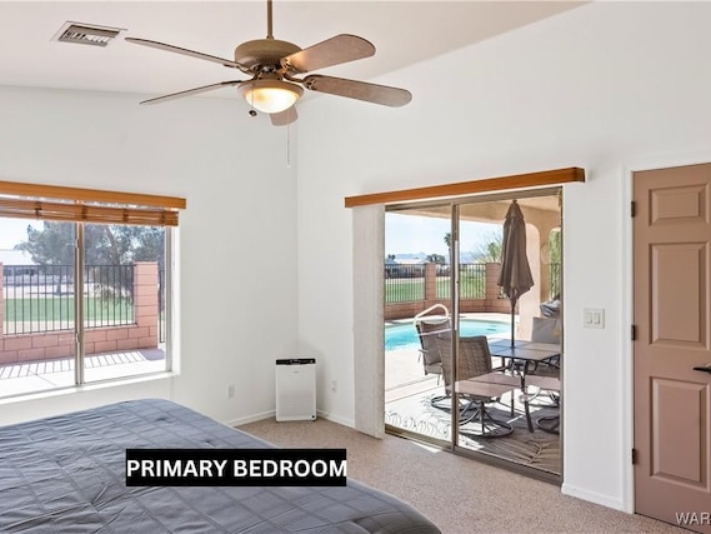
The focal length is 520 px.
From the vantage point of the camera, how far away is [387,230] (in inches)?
182

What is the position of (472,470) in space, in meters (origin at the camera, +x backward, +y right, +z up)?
(-3.73, 0.83, -1.45)

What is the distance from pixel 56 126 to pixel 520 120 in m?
3.32

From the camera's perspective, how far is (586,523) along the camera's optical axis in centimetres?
299

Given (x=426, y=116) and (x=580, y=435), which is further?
(x=426, y=116)

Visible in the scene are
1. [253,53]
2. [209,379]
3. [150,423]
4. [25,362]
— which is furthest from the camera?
[209,379]

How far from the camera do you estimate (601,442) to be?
10.7 feet

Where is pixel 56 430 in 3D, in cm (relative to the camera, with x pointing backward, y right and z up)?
(-244, -141, -77)

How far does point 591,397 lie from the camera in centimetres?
331

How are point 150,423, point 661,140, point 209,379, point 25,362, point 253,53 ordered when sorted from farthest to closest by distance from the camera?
point 209,379 → point 25,362 → point 661,140 → point 150,423 → point 253,53

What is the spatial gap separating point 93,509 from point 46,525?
0.14 metres

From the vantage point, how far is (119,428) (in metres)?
2.47

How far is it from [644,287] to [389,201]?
6.52 feet

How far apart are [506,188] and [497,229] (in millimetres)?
404

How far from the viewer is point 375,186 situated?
457 centimetres

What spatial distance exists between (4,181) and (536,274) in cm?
374

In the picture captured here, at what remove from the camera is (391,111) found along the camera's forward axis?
441cm

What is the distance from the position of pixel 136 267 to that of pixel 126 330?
539 millimetres

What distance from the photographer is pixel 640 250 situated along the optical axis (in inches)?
122

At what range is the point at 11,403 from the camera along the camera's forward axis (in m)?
3.60

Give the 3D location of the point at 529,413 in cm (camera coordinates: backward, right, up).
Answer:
(-375, 124, -104)

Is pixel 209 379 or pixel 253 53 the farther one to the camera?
pixel 209 379

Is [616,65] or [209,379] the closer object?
[616,65]
